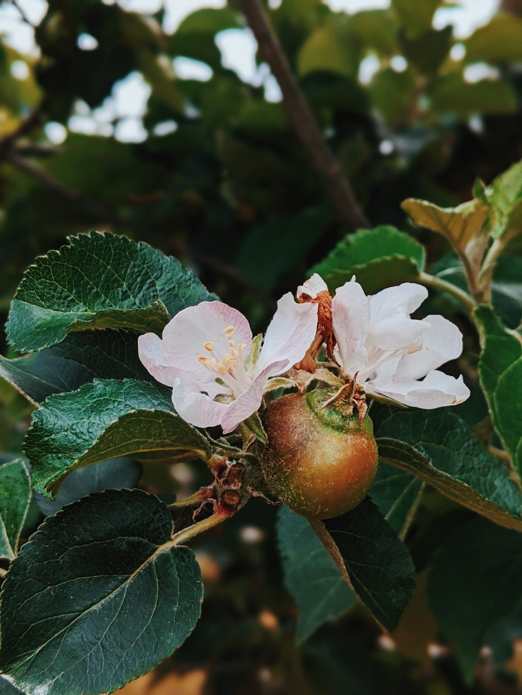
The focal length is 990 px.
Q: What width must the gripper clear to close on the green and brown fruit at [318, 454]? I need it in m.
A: Approx. 0.031 meters
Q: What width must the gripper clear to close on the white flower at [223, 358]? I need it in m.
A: Approx. 0.041 meters
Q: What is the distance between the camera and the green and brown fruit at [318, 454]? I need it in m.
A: Approx. 0.229 meters
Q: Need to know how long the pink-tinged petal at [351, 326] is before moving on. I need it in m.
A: Approx. 0.023 meters
